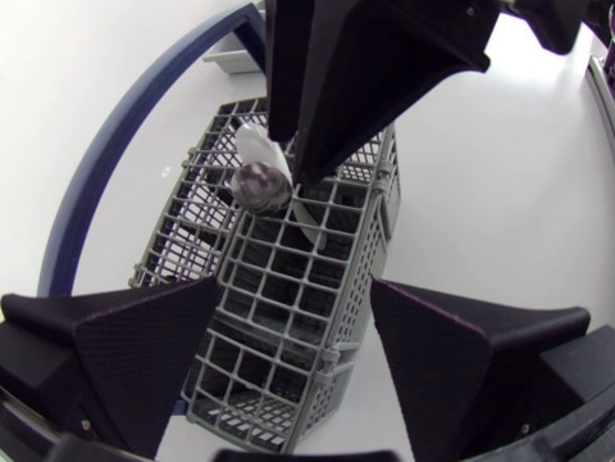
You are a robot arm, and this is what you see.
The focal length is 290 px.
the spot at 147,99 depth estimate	86 mm.
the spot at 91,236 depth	427 mm.
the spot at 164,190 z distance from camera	393 mm.
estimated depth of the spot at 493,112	269 mm.
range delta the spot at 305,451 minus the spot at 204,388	68 mm.
